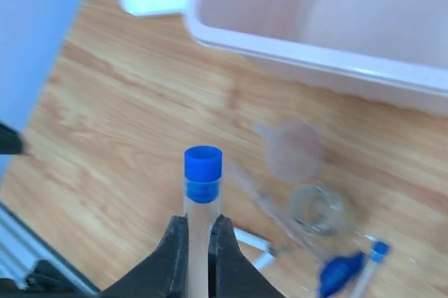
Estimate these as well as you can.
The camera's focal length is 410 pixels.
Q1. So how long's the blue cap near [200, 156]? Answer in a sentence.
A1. In the real world, the longest dimension of the blue cap near [200, 156] is about 19 millimetres.

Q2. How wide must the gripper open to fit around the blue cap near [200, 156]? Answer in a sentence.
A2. The estimated width of the blue cap near [200, 156] is 12 millimetres.

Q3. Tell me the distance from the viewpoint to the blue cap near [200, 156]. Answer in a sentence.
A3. The distance from the camera to the blue cap near [200, 156] comes out to 131 millimetres.

